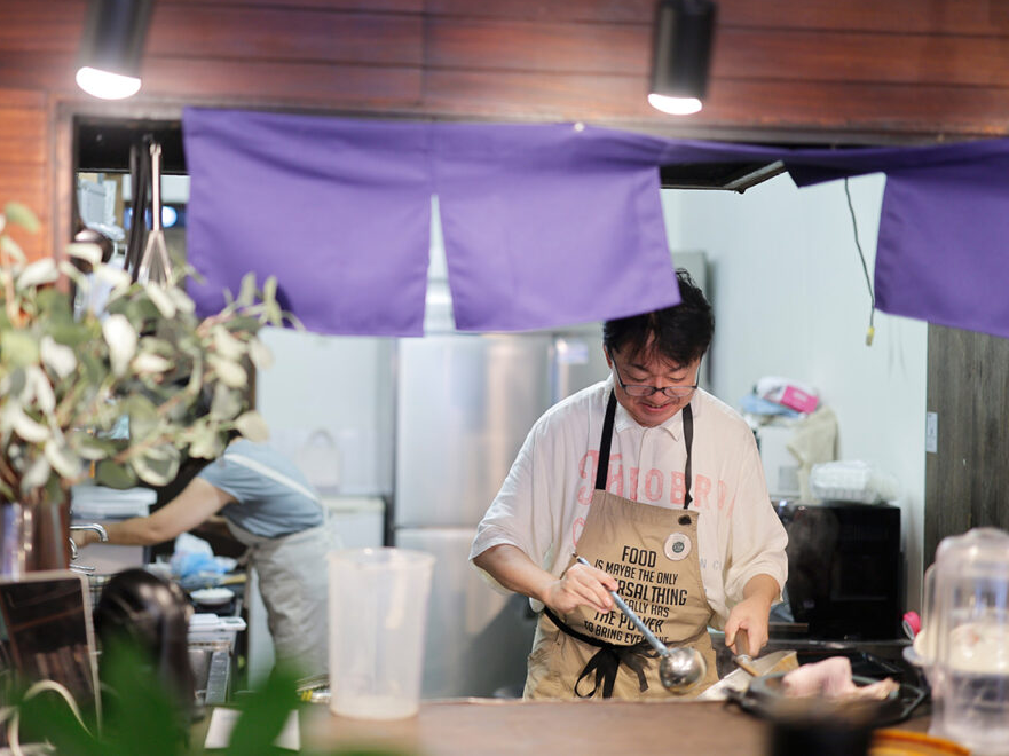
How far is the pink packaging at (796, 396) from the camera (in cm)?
498.0
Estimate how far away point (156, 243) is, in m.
2.730
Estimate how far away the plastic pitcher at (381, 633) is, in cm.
220.7
